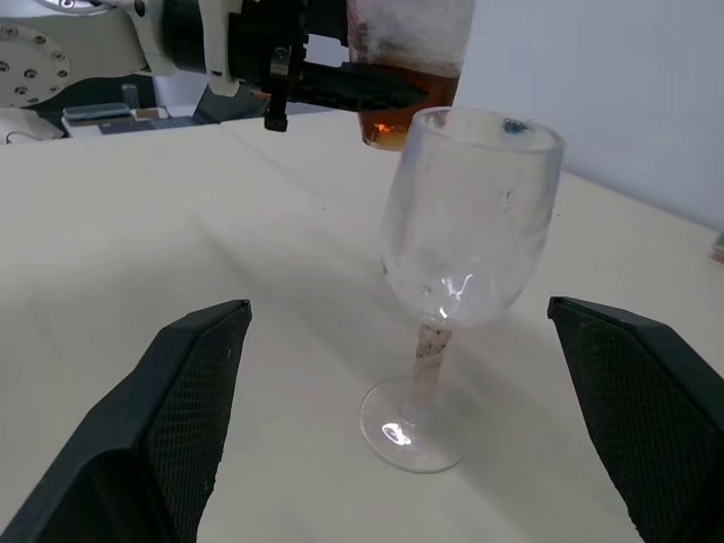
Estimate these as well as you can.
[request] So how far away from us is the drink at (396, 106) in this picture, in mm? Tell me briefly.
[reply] 249 mm or so.
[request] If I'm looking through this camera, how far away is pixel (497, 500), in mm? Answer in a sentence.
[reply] I'd estimate 237 mm.
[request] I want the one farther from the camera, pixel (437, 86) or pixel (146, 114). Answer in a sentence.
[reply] Pixel (146, 114) is deeper.
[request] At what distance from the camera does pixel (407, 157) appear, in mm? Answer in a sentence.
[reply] It's roughly 173 mm from the lens.
